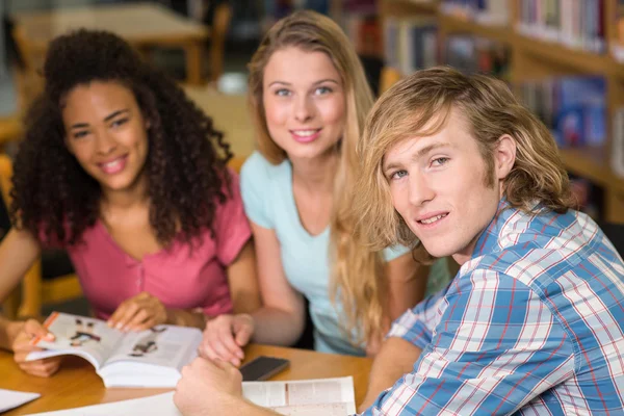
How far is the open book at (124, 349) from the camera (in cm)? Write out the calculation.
Endpoints: (36, 343), (190, 361)
Physical span ≈ 21.0 cm
Span in the image = sqrt((190 - 36)^2 + (361 - 343)^2) = 155 px
Focal length ≈ 1260 px
Depth = focal length * physical span / span in the image = 1260 * 21.0 / 155 = 170.7 cm
